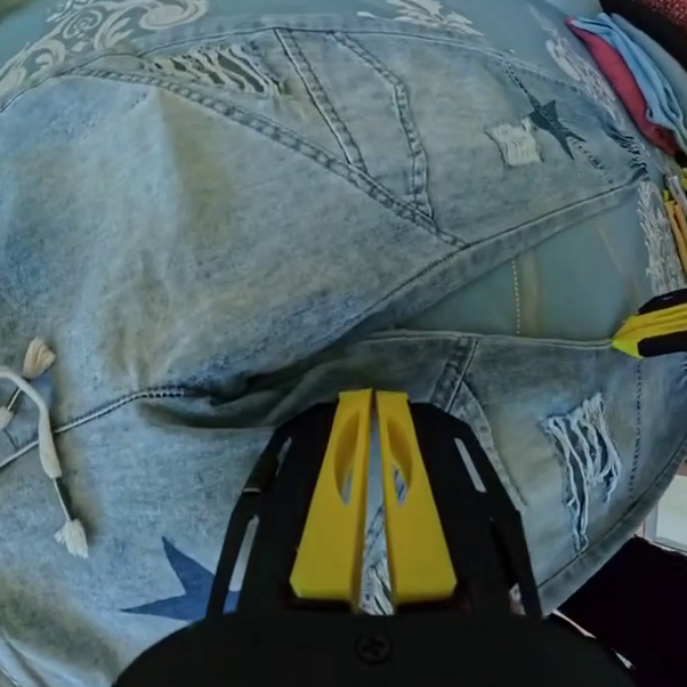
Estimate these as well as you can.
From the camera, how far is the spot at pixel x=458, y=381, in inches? 8.4
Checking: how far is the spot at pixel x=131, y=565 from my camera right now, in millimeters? 128
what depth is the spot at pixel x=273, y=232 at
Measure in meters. 0.181
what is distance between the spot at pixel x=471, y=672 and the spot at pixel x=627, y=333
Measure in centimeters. 37.6
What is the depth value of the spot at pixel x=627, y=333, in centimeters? 26.6
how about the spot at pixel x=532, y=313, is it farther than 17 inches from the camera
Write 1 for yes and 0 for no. 0
